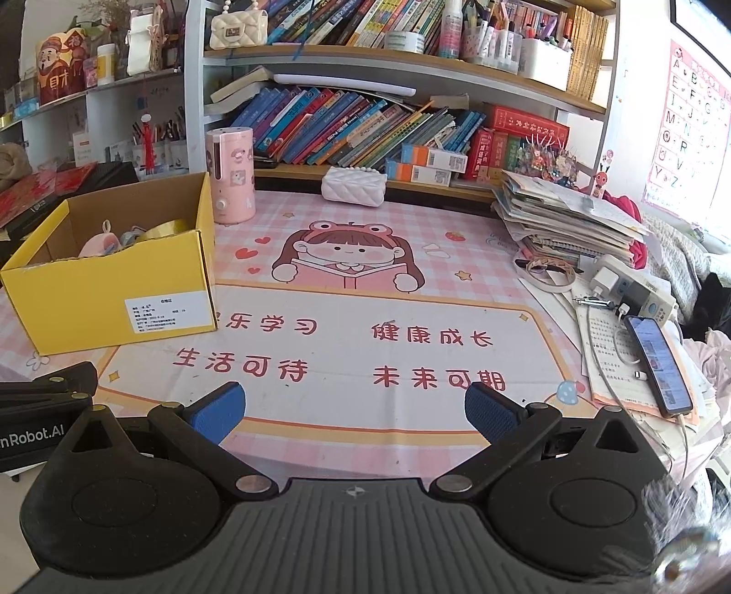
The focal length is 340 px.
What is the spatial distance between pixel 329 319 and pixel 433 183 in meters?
0.47

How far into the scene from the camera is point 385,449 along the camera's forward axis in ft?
0.81

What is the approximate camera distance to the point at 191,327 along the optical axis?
31.7cm

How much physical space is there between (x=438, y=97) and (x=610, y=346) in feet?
2.10

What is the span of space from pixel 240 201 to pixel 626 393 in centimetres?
62.1

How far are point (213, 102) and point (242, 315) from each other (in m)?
0.58

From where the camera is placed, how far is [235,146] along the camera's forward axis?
1.552ft

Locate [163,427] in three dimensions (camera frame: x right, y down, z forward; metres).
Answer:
(-0.048, 0.031, 0.072)

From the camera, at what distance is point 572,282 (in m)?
0.45

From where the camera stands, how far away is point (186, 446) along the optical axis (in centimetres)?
6.6

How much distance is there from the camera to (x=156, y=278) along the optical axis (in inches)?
10.66

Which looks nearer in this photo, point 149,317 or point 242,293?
point 149,317

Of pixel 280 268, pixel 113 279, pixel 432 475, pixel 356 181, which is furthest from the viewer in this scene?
pixel 356 181

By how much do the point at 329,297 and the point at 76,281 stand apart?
0.920ft

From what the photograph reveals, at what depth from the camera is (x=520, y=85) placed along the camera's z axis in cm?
58.1

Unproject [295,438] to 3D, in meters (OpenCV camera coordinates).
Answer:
(-0.045, 0.105, 0.249)

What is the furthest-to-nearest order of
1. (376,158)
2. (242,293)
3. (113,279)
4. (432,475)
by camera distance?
(376,158), (242,293), (113,279), (432,475)

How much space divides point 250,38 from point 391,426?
2.354ft

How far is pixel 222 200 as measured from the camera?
0.52 meters

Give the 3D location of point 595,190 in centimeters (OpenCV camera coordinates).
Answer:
(55.5, -26.2, 60.8)

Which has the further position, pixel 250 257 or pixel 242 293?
pixel 250 257

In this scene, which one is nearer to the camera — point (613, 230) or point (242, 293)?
point (242, 293)

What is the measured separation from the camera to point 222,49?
0.52m
